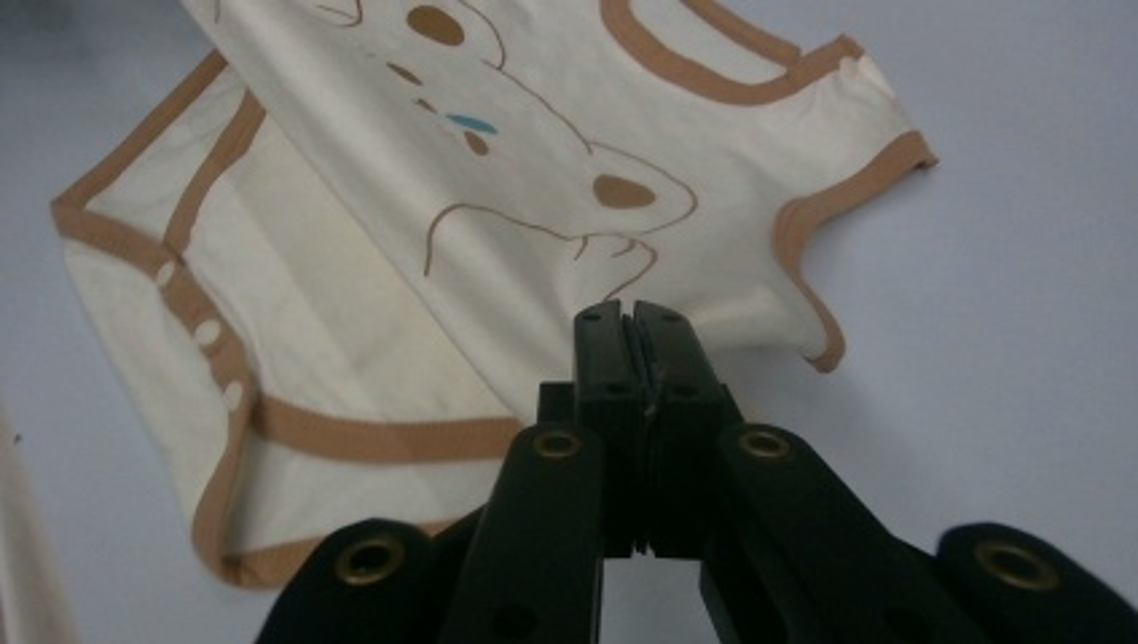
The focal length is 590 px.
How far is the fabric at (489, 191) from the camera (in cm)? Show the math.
Actual size ~ 30.5 cm
Edges: (107, 346), (854, 44)
Size in pixels = sqrt((854 - 107)**2 + (346 - 44)**2) = 806 px
Distance = focal length * actual size / size in pixels = 590 * 30.5 / 806 = 22.3 cm
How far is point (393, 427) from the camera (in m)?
0.175
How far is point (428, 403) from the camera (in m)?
0.178
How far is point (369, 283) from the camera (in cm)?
19.8
